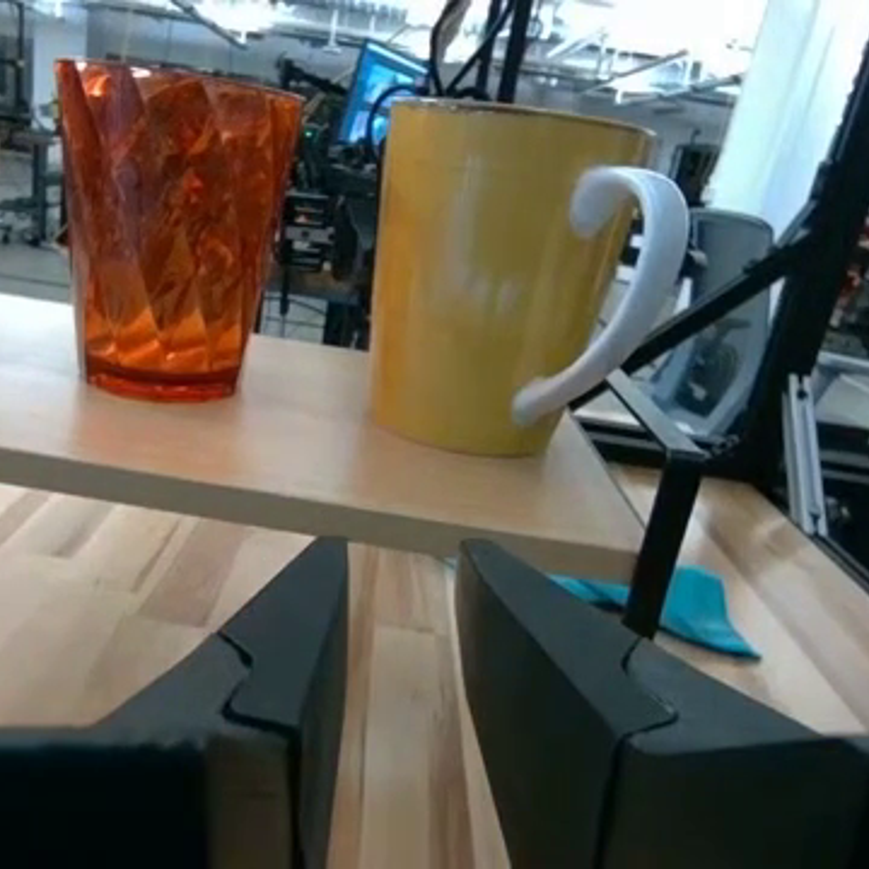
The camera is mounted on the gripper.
Query: If a detector's box for the mug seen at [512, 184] landed squarely on the cup, is the box displaced to the left or right of where it belongs?
(1) right
(2) left
Result: 2
Query: Swinging the camera to the right, is the cup lost from view earlier or later than the middle of the current shot?
(1) later
(2) earlier
Result: 2
